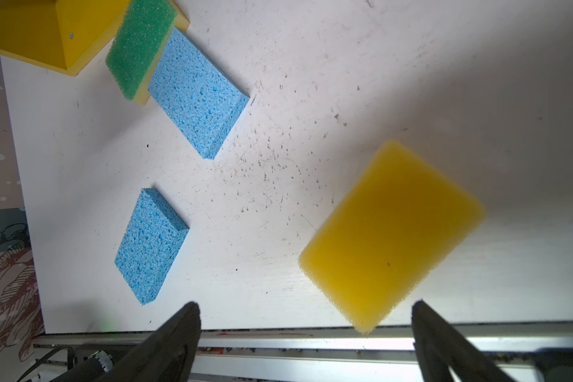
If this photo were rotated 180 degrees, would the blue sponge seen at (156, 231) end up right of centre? yes
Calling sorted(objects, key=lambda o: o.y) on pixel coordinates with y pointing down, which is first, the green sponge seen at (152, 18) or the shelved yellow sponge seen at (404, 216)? the green sponge
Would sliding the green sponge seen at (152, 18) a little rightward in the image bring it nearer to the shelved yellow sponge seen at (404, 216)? yes
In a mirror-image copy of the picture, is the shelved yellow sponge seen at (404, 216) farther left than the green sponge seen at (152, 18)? yes
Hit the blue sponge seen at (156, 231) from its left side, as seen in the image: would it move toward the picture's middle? yes
